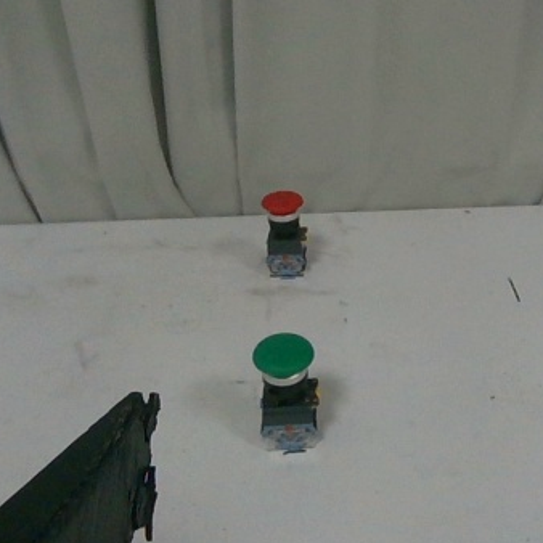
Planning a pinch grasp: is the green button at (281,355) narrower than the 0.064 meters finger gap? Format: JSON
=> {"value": true}
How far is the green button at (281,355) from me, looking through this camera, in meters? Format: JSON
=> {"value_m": 0.404}
